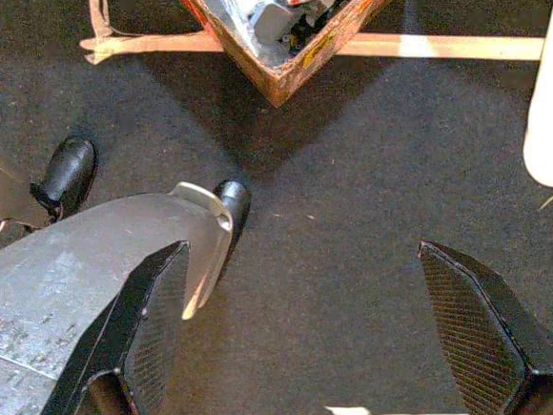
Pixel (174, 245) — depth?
roughly 10.4 cm
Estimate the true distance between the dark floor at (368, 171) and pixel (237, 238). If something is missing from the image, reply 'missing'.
roughly 24.2 cm
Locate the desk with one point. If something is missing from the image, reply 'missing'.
missing
